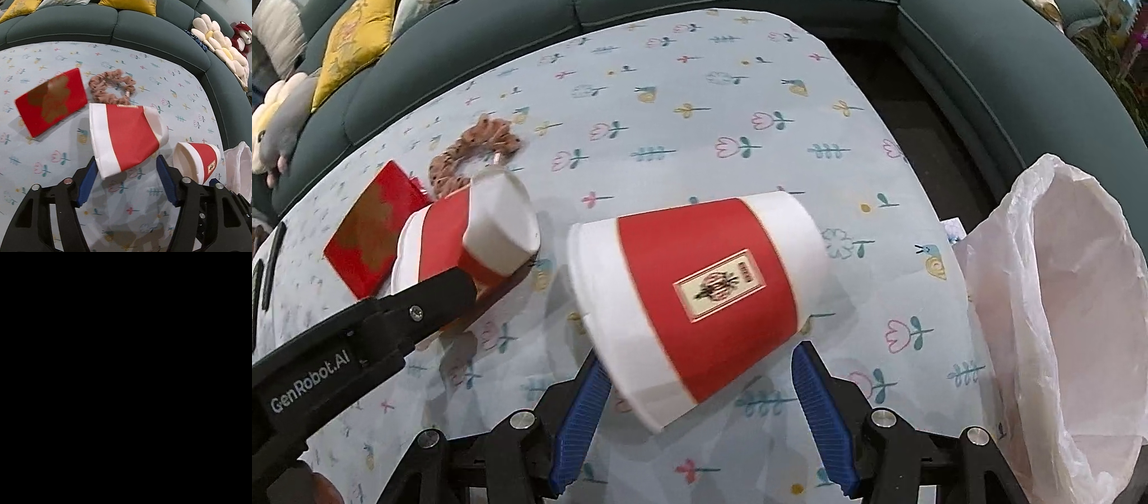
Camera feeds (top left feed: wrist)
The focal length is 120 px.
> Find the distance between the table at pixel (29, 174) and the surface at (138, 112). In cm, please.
approximately 16.0 cm
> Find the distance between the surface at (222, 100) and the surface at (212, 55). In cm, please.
approximately 51.0 cm
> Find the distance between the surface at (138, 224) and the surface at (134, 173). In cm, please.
approximately 7.4 cm
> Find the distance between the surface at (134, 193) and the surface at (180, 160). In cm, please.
approximately 7.9 cm
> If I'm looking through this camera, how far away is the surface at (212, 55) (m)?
approximately 0.688 m
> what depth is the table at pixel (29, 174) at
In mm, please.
approximately 103 mm
